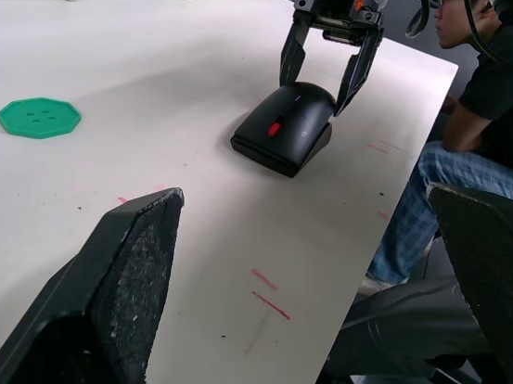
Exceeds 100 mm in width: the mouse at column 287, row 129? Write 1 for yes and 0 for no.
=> 0
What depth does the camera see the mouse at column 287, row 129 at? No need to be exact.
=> 27 cm
